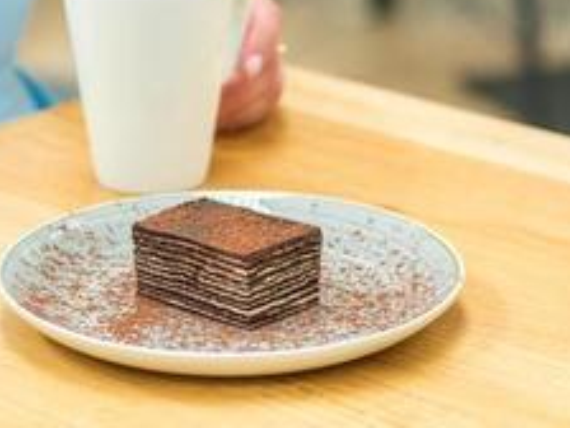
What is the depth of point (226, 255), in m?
1.35
